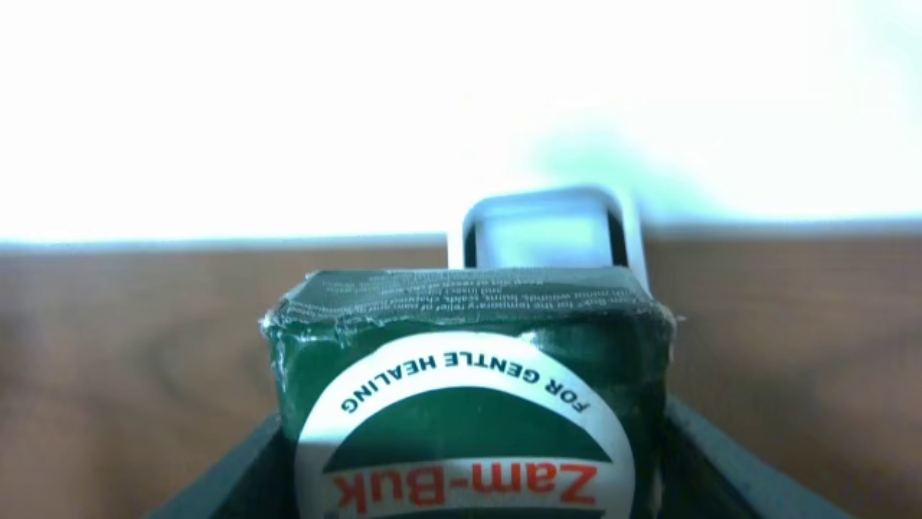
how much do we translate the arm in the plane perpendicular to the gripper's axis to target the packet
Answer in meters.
Right: 0.002 metres, then up: 0.028 metres
